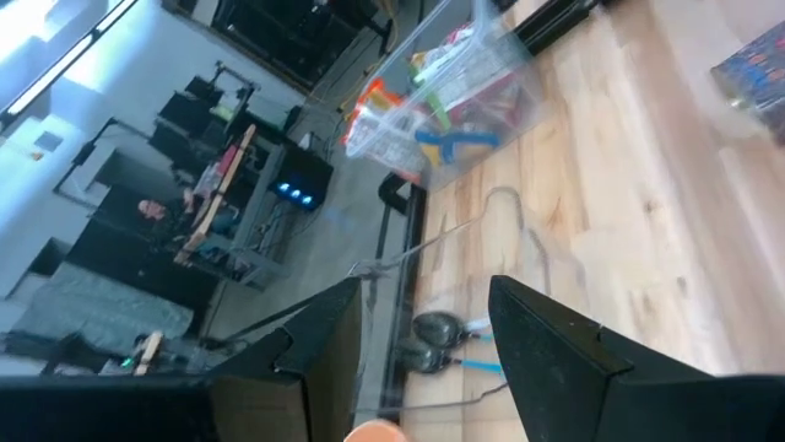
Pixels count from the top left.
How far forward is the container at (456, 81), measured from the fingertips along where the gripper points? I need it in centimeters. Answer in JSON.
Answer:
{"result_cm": 40.8}
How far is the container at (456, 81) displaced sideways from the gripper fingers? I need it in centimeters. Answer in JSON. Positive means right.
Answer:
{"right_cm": 6.2}
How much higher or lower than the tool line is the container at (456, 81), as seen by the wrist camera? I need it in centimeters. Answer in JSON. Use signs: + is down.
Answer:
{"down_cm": -5.5}
